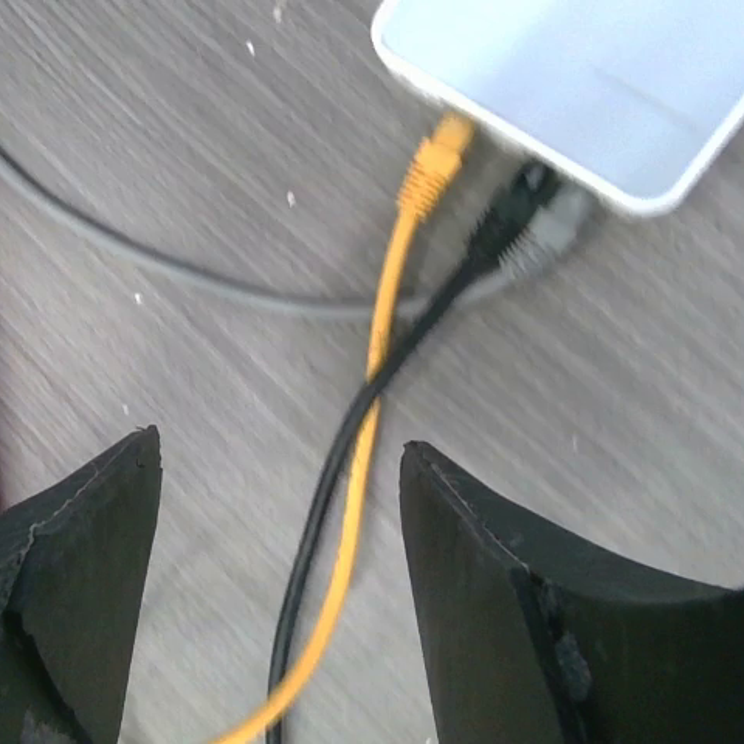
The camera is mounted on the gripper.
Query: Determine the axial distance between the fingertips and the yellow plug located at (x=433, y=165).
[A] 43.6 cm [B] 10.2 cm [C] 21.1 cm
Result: B
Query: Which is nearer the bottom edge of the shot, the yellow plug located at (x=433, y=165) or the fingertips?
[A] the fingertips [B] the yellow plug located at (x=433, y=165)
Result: A
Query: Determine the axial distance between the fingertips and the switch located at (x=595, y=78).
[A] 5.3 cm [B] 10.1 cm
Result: B
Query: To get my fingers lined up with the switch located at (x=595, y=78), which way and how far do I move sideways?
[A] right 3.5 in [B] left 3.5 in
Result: A
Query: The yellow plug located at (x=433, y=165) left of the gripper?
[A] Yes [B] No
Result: B
